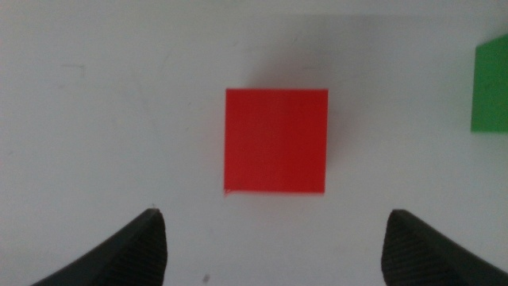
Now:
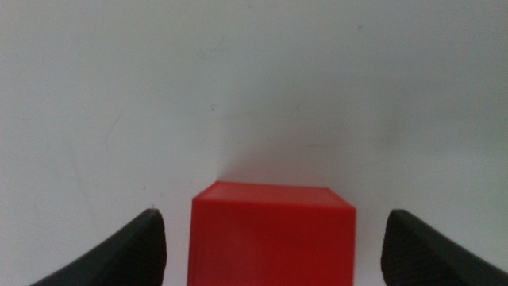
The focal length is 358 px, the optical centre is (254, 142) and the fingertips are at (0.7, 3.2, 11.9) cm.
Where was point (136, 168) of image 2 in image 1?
[183, 90]
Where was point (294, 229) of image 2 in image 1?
[291, 108]
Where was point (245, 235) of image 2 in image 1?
[261, 111]
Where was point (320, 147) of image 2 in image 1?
[312, 70]
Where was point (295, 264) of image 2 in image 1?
[292, 131]
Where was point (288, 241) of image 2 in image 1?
[287, 115]
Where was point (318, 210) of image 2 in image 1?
[306, 97]
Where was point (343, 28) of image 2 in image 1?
out of view
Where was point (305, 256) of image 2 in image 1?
[299, 125]
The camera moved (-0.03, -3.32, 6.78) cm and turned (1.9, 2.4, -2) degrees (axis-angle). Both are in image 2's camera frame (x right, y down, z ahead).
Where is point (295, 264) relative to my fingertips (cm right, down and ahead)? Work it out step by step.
In image 1: (292, 131)
Lens distortion: small
Corrected for the turn = (292, 131) rotated by (-1.9, -2.4, 2) degrees = (277, 144)
Shift in y = 144 - 264 = -120 px
Pixels from centre = 144 - 142 = 2 px
Depth = (focal length * move down - pixels from centre * move ahead) / shift = (358 * (-3.32) - 2 * 6.78) / (-120) = (-1188.56 - 13.56) / (-120) = -1202.12 / (-120) = 10.0 cm
Right of the camera = (x - centre x) * depth / focal length = (295 - 254) * 10.0 / 358 = 1.1 cm
Down from the camera = (y - centre y) * depth / focal length = (264 - 142) * 10.0 / 358 = 3.4 cm
From the fingertips = (right, down, depth) - fingertips = (1.1, 3.4, 10.0) - (0.7, 3.2, 11.9) = (0.4, 0.2, -1.9) cm
Between the fingers? yes
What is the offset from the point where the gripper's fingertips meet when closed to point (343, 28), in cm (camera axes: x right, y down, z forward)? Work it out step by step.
In image 1: out of view, so can't triangulate
Depth by eye: about 15.2 cm
Right of the camera = (x - centre x) * depth / focal length = (343 - 254) * 15.2 / 358 = 3.8 cm
Down from the camera = (y - centre y) * depth / focal length = (28 - 142) * 15.2 / 358 = -4.8 cm
From the fingertips = (right, down, depth) - fingertips = (3.8, -4.8, 15.2) - (0.7, 3.2, 11.9) = (3.1, -8.0, 3.3) cm
Between the fingers? no
